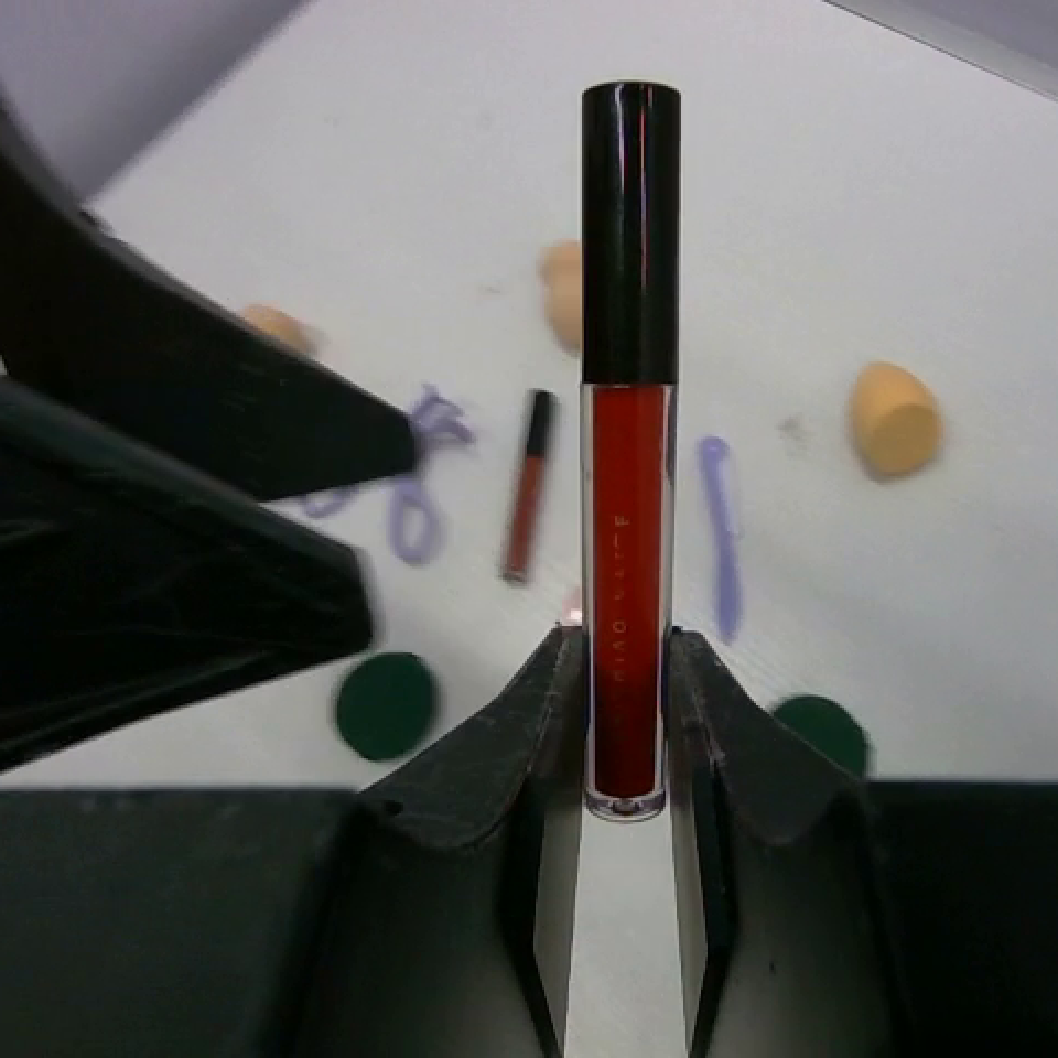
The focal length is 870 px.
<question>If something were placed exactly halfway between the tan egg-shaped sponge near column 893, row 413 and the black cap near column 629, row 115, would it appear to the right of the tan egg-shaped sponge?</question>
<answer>no</answer>
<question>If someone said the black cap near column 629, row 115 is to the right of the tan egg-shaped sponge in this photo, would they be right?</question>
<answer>no</answer>
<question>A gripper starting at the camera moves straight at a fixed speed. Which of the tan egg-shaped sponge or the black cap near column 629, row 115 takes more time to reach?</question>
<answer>the tan egg-shaped sponge</answer>
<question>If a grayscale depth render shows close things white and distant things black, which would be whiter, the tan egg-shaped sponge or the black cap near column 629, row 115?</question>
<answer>the black cap</answer>
